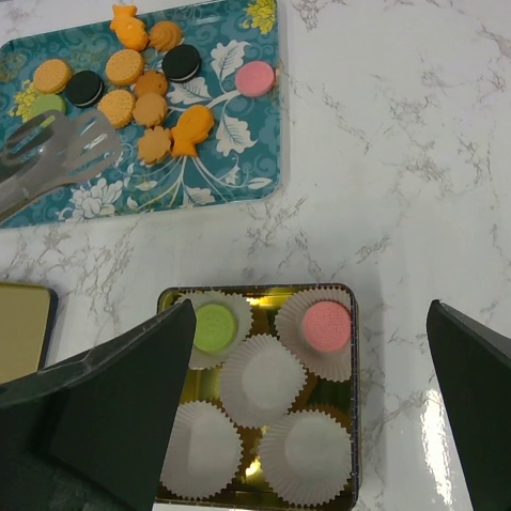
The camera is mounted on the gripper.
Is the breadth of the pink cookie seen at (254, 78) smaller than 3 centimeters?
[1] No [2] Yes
1

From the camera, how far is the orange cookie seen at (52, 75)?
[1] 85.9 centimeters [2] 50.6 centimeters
2

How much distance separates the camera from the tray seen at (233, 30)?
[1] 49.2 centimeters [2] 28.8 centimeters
1

